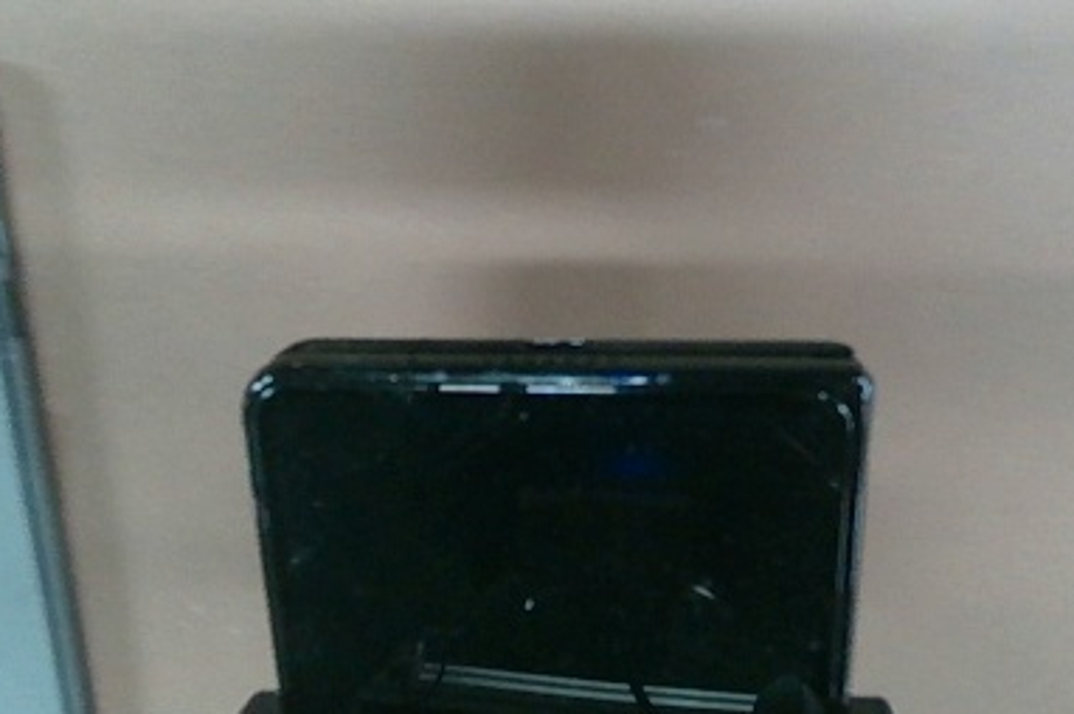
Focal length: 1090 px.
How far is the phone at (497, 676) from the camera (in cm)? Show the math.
Real size ≈ 7.1 cm
Edge pixels: (279, 676), (844, 676)
Apparent size = 844 - 279 = 565 px
Distance = focal length × real size / apparent size = 1090 × 7.1 / 565 = 13.7 cm
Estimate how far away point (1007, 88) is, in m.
0.198
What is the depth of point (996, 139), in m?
0.201
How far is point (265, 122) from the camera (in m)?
0.202
